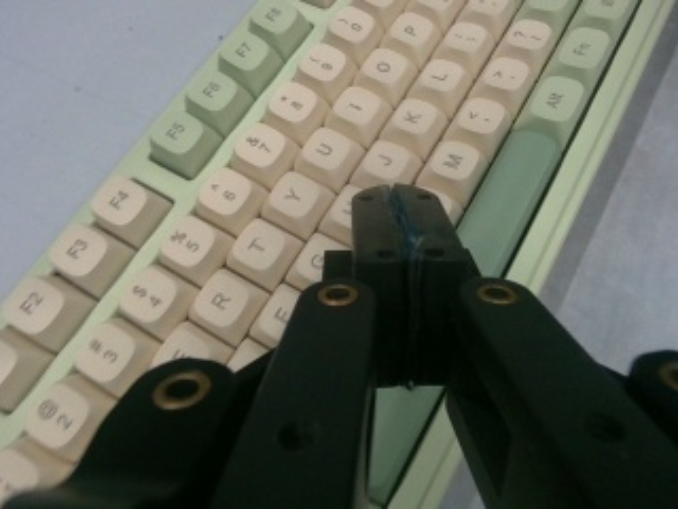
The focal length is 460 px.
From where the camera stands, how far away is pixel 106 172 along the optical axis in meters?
0.203

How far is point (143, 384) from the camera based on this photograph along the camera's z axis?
0.064 meters

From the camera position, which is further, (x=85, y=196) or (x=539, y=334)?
(x=85, y=196)

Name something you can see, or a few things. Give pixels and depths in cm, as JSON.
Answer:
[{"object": "space bar", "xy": [505, 202], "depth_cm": 13.3}]

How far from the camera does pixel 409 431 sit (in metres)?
0.115

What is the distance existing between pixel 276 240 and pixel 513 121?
0.086 m

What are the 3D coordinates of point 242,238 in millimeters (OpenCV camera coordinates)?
(-28, -5, 139)

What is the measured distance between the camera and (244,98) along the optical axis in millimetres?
160

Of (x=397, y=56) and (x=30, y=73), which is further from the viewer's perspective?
(x=30, y=73)

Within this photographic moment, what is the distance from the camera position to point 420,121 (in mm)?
147

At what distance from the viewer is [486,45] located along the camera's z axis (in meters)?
0.156

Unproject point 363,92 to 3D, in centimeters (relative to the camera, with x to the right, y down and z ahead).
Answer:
(0.8, -5.4, 15.4)

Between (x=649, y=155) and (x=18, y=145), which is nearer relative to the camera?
(x=649, y=155)

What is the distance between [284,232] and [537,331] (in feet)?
0.291

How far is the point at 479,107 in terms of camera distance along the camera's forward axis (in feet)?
0.477

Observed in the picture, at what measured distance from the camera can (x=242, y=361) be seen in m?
0.127

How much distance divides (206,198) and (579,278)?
0.402 ft
